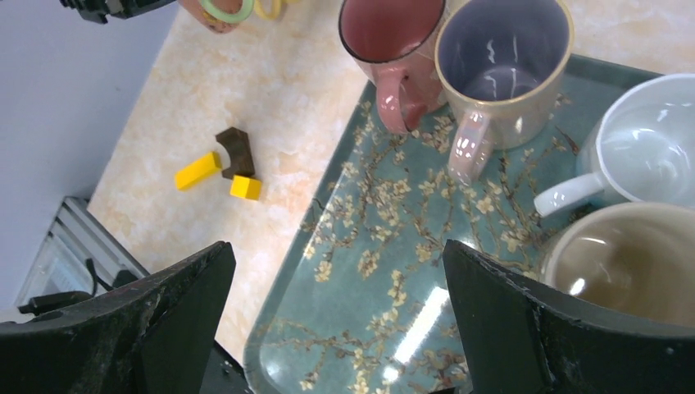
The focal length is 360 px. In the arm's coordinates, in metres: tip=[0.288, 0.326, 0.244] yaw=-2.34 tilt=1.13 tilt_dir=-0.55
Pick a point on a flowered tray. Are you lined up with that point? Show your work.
Flowered tray: at (356, 332)
Going straight down, the gripper lands at: (433, 263)
Error right in the image ≈ -0.085 m
Error up in the image ≈ -0.069 m
Image right, in the arm's axes = (cos(yaw), sin(yaw)) = (cos(-2.34), sin(-2.34)) = (-0.696, -0.718)
Image up, in the arm's axes = (-sin(yaw), cos(yaw)) = (0.718, -0.696)
Move = error right × image right + error up × image up = -0.085 × (-0.696, -0.718) + (-0.069) × (0.718, -0.696) = (0.010, 0.109) m
Goal = tip + move = (0.288, 0.326) + (0.010, 0.109) = (0.298, 0.435) m
Distance to move = √(0.010² + 0.109²) = 0.109 m
Lined up (within 0.02 m)? 0.109 ≥ 0.02, so no
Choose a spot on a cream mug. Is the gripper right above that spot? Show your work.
Cream mug: at (505, 38)
Going straight down, the gripper lands at: (433, 263)
Error right in the image ≈ 0.079 m
Error up in the image ≈ 0.176 m
Image right, in the arm's axes = (cos(yaw), sin(yaw)) = (cos(-2.34), sin(-2.34)) = (-0.696, -0.718)
Image up, in the arm's axes = (-sin(yaw), cos(yaw)) = (0.718, -0.696)
Move = error right × image right + error up × image up = 0.079 × (-0.696, -0.718) + 0.176 × (0.718, -0.696) = (0.071, -0.179) m
Goal = tip + move = (0.288, 0.326) + (0.071, -0.179) = (0.359, 0.147) m
Distance to move = √(0.071² + (-0.179)²) = 0.193 m
Lined up (within 0.02 m)? 0.193 ≥ 0.02, so no
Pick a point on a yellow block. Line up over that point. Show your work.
Yellow block: at (206, 166)
Going straight down, the gripper lands at: (433, 263)
Error right in the image ≈ -0.294 m
Error up in the image ≈ 0.131 m
Image right, in the arm's axes = (cos(yaw), sin(yaw)) = (cos(-2.34), sin(-2.34)) = (-0.696, -0.718)
Image up, in the arm's axes = (-sin(yaw), cos(yaw)) = (0.718, -0.696)
Move = error right × image right + error up × image up = -0.294 × (-0.696, -0.718) + 0.131 × (0.718, -0.696) = (0.299, 0.120) m
Goal = tip + move = (0.288, 0.326) + (0.299, 0.120) = (0.587, 0.446) m
Distance to move = √(0.299² + 0.120²) = 0.322 m
Already lined up (within 0.02 m)? 0.322 ≥ 0.02, so no
